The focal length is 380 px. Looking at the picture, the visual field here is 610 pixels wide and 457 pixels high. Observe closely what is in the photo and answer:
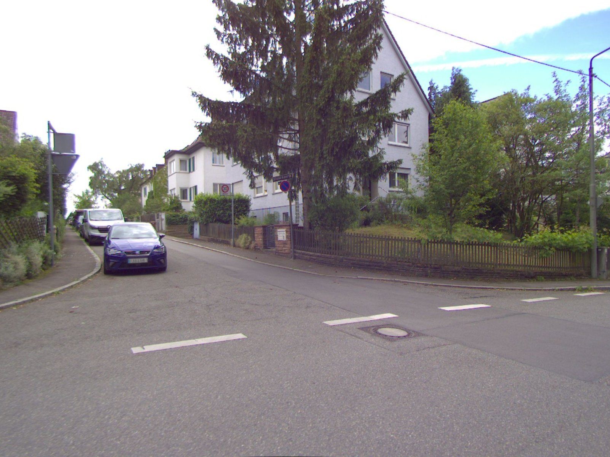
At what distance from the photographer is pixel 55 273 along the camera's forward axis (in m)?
9.36

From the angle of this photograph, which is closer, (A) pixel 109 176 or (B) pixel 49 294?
(B) pixel 49 294

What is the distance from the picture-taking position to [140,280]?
9104 millimetres

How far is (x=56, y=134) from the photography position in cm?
1112

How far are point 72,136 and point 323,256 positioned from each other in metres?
9.04

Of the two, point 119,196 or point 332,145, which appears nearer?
point 332,145

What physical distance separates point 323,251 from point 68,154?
880 centimetres

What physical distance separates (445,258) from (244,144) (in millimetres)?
7510

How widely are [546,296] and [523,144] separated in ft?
42.6

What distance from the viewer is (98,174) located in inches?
2558

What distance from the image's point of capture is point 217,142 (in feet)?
39.5

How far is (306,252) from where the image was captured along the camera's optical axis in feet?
46.4

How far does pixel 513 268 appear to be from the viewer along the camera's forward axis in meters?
12.8

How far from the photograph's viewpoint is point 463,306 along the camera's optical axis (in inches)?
302

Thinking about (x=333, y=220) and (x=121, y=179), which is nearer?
(x=333, y=220)

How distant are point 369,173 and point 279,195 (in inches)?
319

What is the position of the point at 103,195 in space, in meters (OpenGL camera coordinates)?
(-36.38, 5.63, -66.27)

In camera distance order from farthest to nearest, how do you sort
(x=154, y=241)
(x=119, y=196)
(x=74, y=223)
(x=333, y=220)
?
1. (x=119, y=196)
2. (x=74, y=223)
3. (x=333, y=220)
4. (x=154, y=241)

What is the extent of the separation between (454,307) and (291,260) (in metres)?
7.02

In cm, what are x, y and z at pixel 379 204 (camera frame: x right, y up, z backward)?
(373, 117, -1922)

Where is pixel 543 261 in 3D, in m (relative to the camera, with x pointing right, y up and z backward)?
(8.30, -1.10, -13.42)

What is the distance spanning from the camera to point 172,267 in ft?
36.9

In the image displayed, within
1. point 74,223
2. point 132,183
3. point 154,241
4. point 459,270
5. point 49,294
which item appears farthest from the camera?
point 132,183
